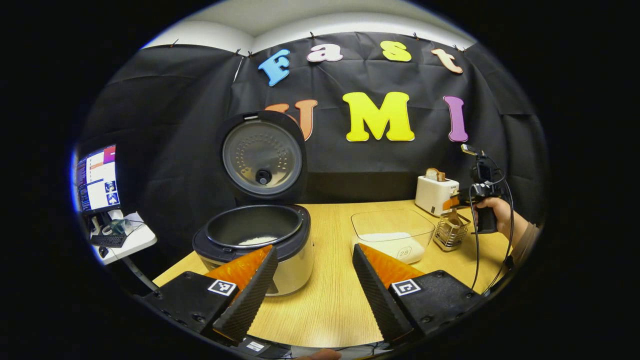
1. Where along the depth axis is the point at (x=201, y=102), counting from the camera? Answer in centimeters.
The depth of the point at (x=201, y=102) is 64.8 cm.
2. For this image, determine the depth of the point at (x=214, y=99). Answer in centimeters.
The point at (x=214, y=99) appears at a camera distance of 71.5 cm.
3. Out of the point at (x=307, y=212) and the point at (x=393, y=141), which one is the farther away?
Of the point at (x=307, y=212) and the point at (x=393, y=141), the more distant from the viewpoint is the point at (x=393, y=141).
